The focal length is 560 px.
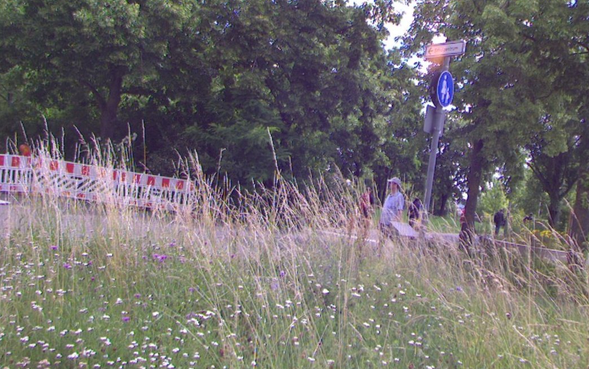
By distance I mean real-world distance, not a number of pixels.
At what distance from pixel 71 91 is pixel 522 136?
16553 millimetres

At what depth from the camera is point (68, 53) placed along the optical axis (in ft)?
59.4

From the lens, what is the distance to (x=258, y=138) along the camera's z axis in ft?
51.7

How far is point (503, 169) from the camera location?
59.5ft

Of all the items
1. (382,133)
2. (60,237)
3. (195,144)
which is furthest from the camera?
(195,144)

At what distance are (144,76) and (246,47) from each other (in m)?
3.63

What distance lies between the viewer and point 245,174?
57.7 ft

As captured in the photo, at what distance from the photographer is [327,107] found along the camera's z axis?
60.0ft

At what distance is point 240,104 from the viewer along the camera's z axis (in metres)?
18.9

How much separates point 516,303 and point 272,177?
36.1 ft

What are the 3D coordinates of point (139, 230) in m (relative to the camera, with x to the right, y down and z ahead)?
(-1.23, 0.36, 4.66)

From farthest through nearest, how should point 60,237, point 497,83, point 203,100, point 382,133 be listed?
point 203,100, point 382,133, point 497,83, point 60,237

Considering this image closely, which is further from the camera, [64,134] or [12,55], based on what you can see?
[64,134]

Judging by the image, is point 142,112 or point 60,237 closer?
point 60,237

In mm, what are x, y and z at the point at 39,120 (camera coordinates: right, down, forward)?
(-8890, -2161, 20840)

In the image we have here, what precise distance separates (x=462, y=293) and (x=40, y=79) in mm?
19506

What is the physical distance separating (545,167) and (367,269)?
24242mm

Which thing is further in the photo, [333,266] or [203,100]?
[203,100]

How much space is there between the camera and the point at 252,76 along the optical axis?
1687cm

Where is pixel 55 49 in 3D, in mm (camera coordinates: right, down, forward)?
(-6643, -3621, 16506)

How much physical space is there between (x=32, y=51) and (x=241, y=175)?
6693mm

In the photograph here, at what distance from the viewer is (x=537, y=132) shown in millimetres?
12650

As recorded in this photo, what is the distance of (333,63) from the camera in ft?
61.4
